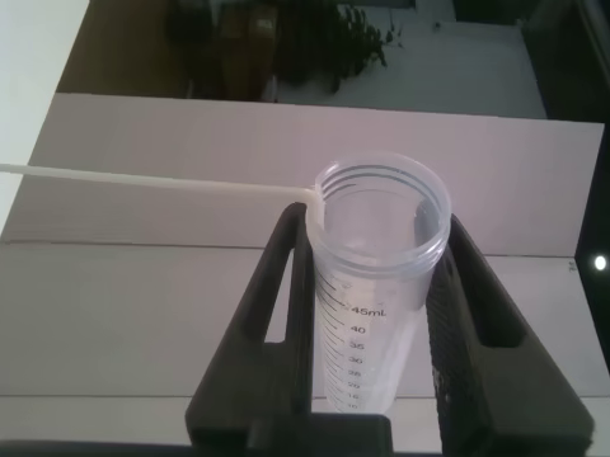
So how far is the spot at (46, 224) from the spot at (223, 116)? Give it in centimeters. Roughly 56.4cm in a straight line.
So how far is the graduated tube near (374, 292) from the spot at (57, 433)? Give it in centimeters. Roughly 103.5cm in a straight line.
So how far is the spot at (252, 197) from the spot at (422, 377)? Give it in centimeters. Roughly 65.4cm in a straight line.
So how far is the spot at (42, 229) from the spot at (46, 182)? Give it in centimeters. Roughly 13.2cm in a straight line.
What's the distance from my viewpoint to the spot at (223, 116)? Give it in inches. I'd estimate 43.2in.
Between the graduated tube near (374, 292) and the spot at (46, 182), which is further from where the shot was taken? My answer is the spot at (46, 182).
